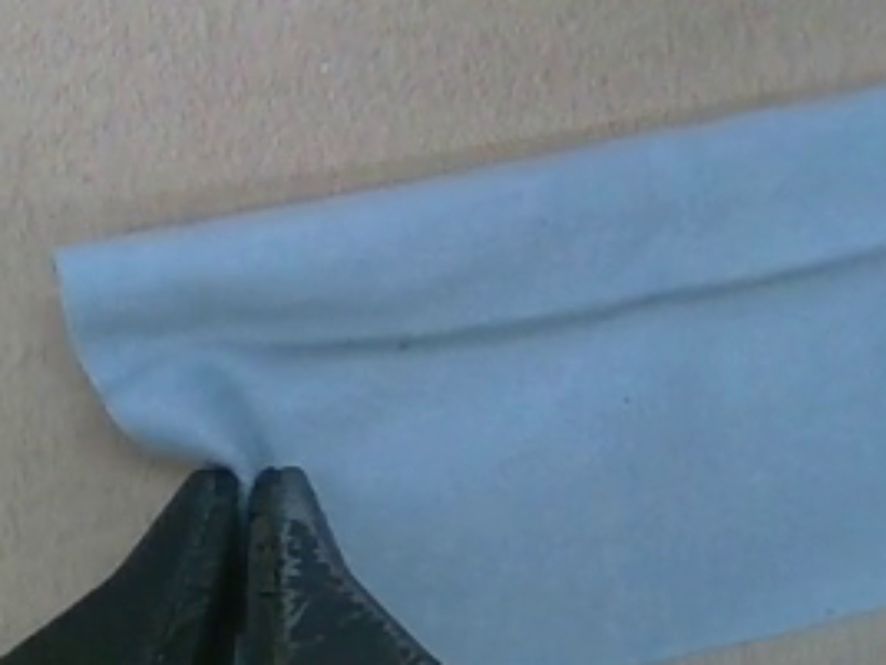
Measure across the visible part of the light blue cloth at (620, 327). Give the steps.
Actual size ≈ 6.5 cm
Edges: (585, 149), (684, 649)
Size in the image = √((684 − 585)² + (649 − 149)²) = 510 px
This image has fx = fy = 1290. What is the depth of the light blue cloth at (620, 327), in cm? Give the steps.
Distance from the camera = focal length × actual size ÷ size in the image = 1290 × 6.5 ÷ 510 = 16.4 cm
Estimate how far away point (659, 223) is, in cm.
15.8
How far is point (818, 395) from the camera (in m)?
0.163
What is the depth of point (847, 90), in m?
0.163
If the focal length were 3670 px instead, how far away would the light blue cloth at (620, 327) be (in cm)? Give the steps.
Distance from the camera = focal length × actual size ÷ size in the image = 3670 × 6.5 ÷ 510 = 46.8 cm
